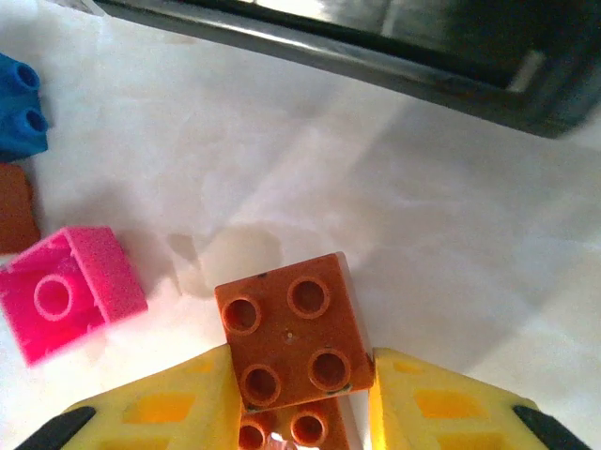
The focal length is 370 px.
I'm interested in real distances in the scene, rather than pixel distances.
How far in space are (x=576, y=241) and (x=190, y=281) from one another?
0.118 m

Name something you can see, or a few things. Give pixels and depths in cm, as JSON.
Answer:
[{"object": "orange brick", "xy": [293, 328], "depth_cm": 8.6}, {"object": "single magenta brick", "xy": [70, 292], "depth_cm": 10.7}]

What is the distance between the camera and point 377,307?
0.113 m

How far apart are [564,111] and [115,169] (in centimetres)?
13.0

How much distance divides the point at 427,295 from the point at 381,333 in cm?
1.8

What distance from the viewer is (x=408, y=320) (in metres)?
0.111

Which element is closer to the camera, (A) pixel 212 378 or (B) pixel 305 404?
(A) pixel 212 378

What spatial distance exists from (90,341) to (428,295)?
0.118 meters

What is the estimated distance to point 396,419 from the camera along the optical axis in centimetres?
6.6

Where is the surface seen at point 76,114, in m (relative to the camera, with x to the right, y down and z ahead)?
(-0.081, -0.041, 0.131)

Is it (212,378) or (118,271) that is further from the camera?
(118,271)

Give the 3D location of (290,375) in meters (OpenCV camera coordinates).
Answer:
(-0.002, 0.034, 0.085)

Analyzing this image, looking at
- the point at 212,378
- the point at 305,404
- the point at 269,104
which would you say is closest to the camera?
the point at 212,378

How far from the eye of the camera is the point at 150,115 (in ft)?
0.414

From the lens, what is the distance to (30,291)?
0.368 feet

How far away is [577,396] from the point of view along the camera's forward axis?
0.103m

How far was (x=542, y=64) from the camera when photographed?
2.68 inches

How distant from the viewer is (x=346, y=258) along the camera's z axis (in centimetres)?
11.5
